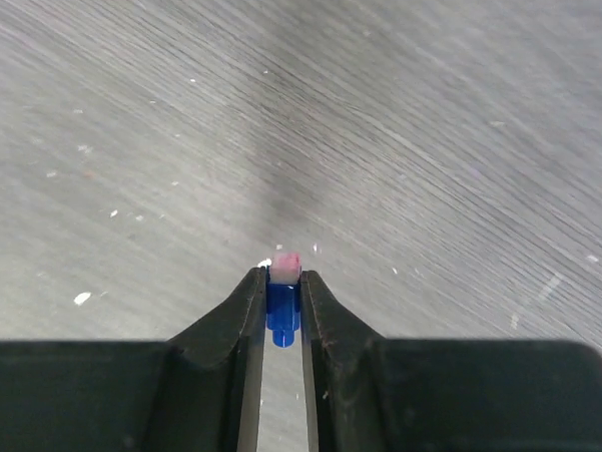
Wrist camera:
**Quick one: depth of the spot at x=283, y=306 (millimeters)? Return JSON.**
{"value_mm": 138}

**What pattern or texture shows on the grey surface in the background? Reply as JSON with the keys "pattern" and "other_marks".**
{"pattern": "fine diagonal streaks or lines", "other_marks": "scattered small pale spots and a few dark specks"}

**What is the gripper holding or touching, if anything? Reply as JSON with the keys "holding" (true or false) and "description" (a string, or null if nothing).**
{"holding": true, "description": "a small blue object with a pale pink part at one end"}

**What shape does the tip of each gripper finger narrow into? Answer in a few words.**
A narrow, upright bar

